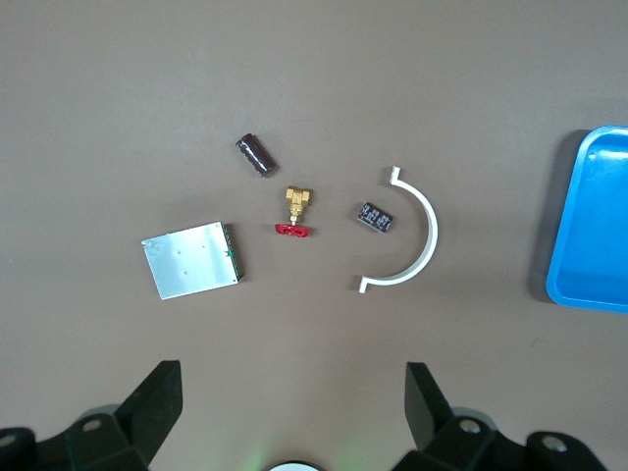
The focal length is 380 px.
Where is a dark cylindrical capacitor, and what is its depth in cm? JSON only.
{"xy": [249, 146], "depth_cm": 55.7}
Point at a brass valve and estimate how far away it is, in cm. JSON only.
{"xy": [297, 196], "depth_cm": 56.8}
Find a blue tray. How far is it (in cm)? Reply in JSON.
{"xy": [587, 277], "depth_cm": 58.7}
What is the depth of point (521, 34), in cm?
52.9
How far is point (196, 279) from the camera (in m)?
0.587
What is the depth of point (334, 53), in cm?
54.7
